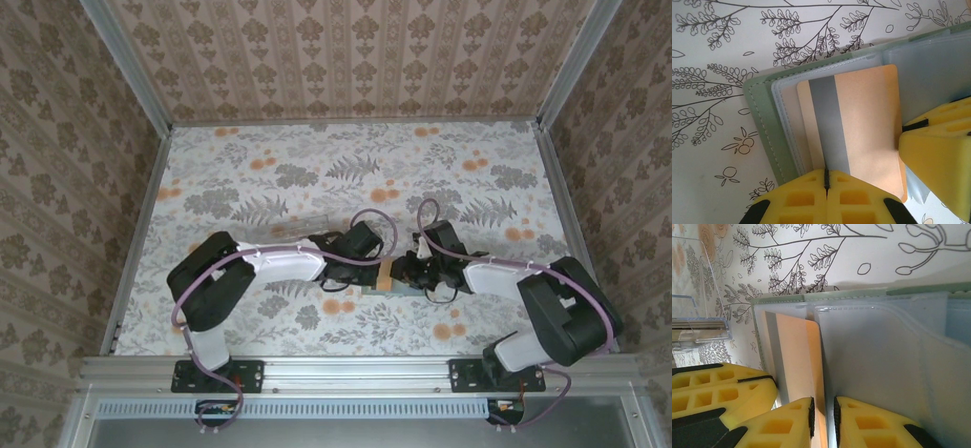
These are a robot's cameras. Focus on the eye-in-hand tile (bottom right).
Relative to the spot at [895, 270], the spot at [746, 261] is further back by 6.8 cm.
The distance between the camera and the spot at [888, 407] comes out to 7.6 cm.
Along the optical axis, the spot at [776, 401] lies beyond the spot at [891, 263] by 7.5 cm.
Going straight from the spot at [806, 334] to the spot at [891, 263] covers 4.9 cm.
